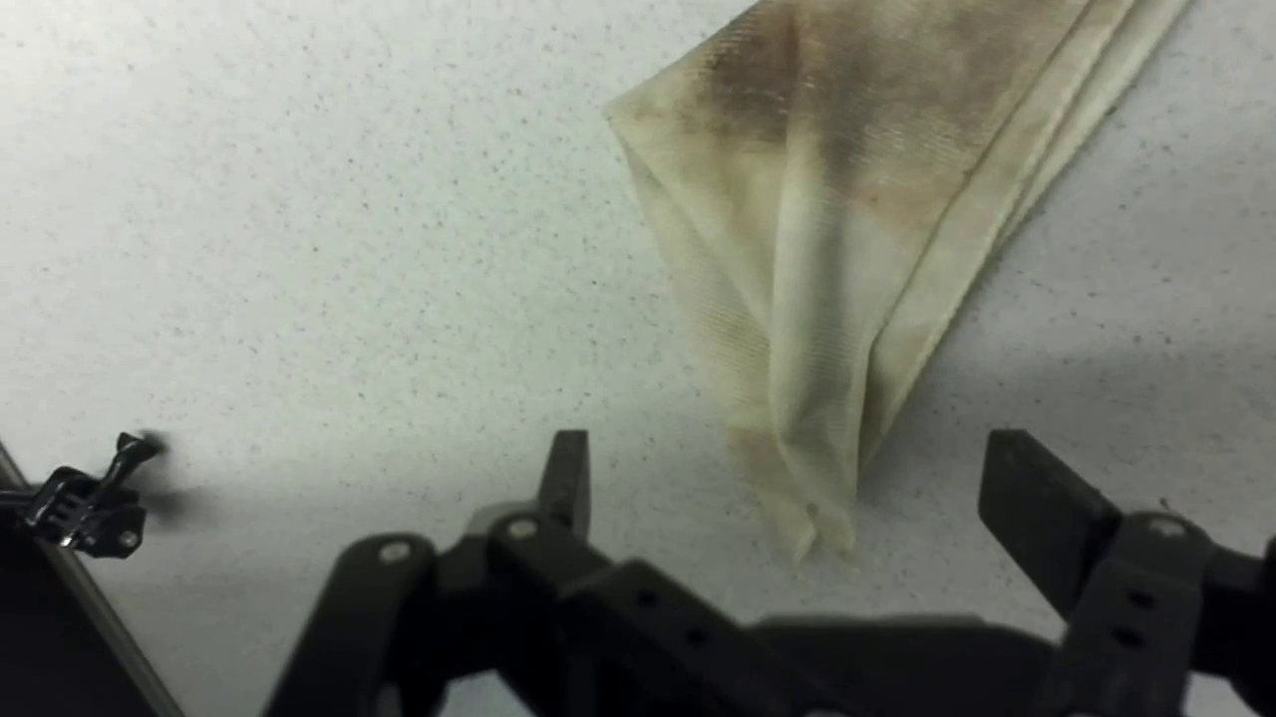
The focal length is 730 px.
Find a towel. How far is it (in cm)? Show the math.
Position in the image: (847, 149)
Edge pixels: (655, 76), (980, 275)
Span in pixels = sqrt((980 - 655)^2 + (275 - 76)^2) = 381 px
Physical span: about 13.3 cm
Depth = focal length * physical span / span in pixels = 730 * 13.3 / 381 = 25.5 cm
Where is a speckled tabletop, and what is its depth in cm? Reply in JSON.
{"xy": [378, 279], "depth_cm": 31.7}
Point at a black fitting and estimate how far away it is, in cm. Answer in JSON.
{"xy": [85, 507], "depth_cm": 36.8}
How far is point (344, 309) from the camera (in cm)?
32.8
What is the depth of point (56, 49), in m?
0.300
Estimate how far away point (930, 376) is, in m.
0.282
